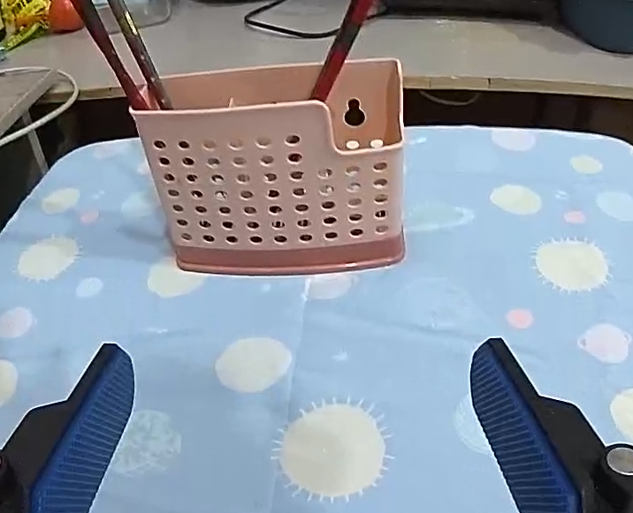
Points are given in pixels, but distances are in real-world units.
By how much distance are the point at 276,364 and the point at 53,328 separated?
7.25 inches

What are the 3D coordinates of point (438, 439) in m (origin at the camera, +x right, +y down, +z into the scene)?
(0.073, 0.110, 0.310)

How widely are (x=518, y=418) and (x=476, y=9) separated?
31.16 inches

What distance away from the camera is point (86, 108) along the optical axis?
763 mm

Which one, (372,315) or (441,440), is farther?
(372,315)

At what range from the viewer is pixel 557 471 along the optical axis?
0.248ft

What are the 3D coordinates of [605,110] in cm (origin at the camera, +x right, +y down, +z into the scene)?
(43.8, -21.2, 72.5)

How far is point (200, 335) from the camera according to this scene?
0.387 m

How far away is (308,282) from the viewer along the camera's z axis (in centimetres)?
41.8

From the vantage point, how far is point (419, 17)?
0.761 m

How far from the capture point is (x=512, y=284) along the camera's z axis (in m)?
0.395

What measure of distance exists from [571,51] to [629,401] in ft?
1.766

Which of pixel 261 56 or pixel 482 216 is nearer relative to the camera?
pixel 482 216

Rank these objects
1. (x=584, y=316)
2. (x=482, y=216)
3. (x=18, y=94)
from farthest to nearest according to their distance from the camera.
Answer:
(x=18, y=94) > (x=482, y=216) > (x=584, y=316)

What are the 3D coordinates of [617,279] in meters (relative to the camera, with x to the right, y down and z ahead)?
(0.237, 0.022, 0.386)

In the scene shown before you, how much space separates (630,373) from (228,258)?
31.2 centimetres

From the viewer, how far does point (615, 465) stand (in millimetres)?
72

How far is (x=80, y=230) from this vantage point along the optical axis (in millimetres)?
490

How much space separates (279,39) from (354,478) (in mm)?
604

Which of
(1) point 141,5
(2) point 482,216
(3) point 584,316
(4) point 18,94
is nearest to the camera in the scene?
(3) point 584,316

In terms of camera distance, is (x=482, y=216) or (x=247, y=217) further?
(x=482, y=216)

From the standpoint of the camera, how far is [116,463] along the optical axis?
31.1 centimetres

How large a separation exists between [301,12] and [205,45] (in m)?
0.175
